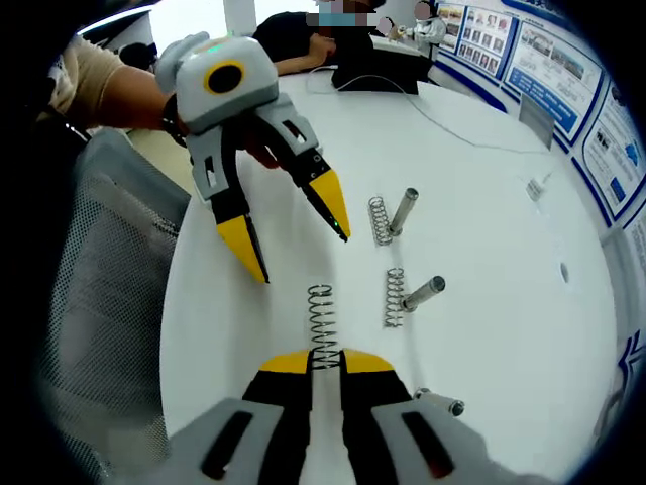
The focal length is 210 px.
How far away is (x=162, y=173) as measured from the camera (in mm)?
195

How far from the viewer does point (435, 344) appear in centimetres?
16.0

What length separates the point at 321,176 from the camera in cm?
13.7

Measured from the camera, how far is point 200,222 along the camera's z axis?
21.3 centimetres

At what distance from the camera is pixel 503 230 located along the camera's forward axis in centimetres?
22.1

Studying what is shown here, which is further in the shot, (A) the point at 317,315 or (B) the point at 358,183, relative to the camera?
(B) the point at 358,183

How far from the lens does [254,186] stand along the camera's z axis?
23.7 cm

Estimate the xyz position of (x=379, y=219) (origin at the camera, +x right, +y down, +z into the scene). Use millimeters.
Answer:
(54, -31, 217)

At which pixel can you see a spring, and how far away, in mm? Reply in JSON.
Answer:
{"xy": [321, 317], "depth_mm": 171}

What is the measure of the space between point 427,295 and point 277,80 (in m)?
0.191

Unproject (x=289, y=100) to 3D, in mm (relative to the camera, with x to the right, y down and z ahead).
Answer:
(-30, -118, 137)

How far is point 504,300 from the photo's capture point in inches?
6.95

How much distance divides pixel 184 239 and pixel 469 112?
0.719m

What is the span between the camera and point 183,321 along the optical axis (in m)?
0.162

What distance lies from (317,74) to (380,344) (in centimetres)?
66.2

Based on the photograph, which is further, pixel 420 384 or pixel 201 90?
pixel 420 384

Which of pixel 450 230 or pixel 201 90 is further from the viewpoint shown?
pixel 450 230

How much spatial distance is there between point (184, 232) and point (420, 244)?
26.3 centimetres
